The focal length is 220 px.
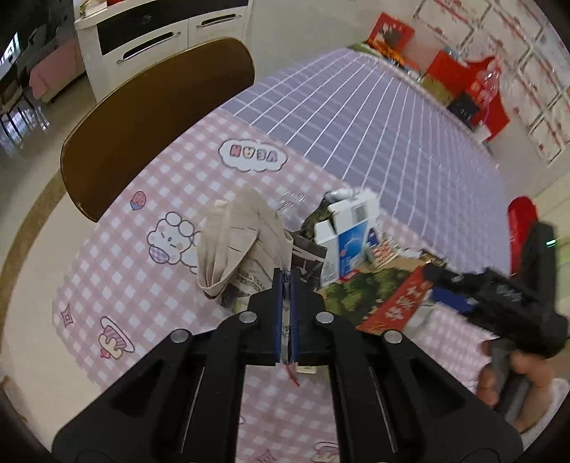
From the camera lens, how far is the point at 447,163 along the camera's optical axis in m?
0.45

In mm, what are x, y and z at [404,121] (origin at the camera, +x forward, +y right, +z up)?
(468, 308, 256)

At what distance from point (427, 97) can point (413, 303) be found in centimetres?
77.0

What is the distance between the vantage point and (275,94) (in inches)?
14.92

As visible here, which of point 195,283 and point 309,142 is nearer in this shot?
point 195,283

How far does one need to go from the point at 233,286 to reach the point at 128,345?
6.11 inches

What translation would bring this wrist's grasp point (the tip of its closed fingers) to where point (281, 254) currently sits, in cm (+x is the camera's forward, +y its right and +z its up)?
(4.1, -0.3, 0.8)

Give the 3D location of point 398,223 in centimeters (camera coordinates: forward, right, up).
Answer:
(32.4, 18.3, -0.5)

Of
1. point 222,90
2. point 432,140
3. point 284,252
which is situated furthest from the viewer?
point 432,140

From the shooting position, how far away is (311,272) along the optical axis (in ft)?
0.70

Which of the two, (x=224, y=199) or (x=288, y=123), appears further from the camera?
(x=288, y=123)

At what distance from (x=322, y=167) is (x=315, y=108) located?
0.487 ft

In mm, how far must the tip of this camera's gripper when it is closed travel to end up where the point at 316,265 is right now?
90

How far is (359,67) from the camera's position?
542 millimetres

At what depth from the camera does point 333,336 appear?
0.07m

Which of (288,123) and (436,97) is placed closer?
(288,123)

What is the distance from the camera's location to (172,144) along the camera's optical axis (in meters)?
0.28

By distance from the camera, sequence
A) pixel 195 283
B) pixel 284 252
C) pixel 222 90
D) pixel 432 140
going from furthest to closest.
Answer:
pixel 432 140 > pixel 222 90 > pixel 195 283 > pixel 284 252

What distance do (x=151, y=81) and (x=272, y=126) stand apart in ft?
0.74

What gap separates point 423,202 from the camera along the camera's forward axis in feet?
1.18

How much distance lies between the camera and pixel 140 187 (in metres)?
0.24

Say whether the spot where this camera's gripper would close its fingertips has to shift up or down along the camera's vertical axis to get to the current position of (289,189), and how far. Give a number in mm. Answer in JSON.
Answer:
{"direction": "up", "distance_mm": 77}

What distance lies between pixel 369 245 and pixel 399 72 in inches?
28.48

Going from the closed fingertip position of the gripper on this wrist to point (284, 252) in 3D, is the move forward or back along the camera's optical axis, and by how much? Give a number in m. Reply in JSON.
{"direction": "forward", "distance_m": 0.041}

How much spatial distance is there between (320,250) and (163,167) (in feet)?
0.76

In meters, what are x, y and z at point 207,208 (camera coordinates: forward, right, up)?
(0.260, -0.098, 0.015)

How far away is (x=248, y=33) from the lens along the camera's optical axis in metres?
1.00
